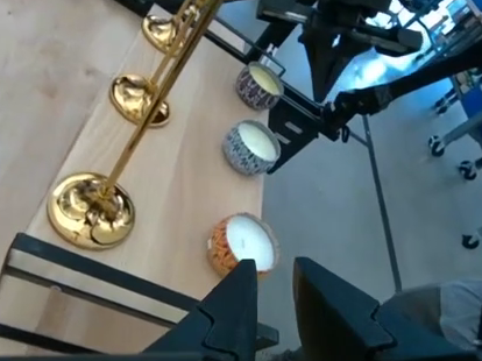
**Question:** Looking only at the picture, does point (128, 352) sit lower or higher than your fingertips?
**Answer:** lower

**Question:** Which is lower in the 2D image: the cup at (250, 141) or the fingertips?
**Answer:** the fingertips

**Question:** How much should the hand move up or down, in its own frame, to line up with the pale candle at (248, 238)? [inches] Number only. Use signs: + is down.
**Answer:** 3.4

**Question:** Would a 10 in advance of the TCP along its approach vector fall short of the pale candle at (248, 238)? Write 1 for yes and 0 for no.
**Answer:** 0

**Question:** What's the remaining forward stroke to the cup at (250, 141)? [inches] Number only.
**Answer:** 12.6

